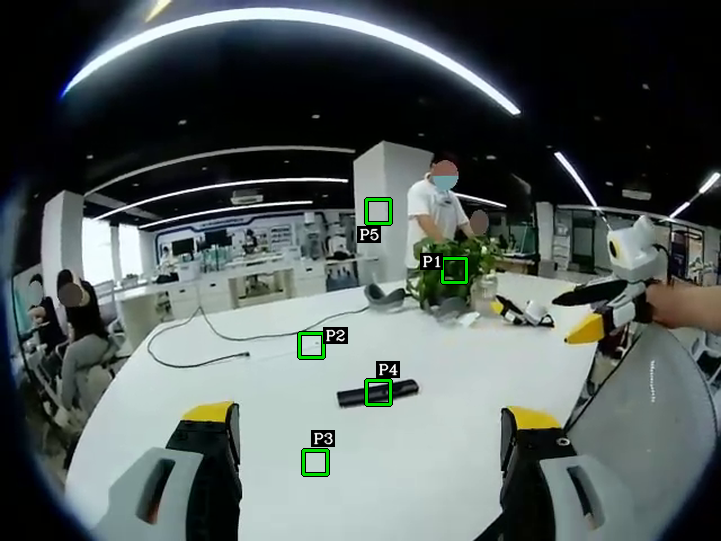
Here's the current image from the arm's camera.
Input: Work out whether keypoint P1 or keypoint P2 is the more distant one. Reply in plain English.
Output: It would be keypoint P1.
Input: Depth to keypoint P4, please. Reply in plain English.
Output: Its depth is about 0.402 m.
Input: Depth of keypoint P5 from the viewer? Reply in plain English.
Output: Close to 3.180 m.
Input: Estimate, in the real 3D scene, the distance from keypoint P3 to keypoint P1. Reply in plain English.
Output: approx 0.711 m
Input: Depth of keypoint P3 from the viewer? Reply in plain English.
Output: Keypoint P3 sits about 0.257 m away.
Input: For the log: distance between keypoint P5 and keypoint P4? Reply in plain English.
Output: That's roughly 3.062 m.
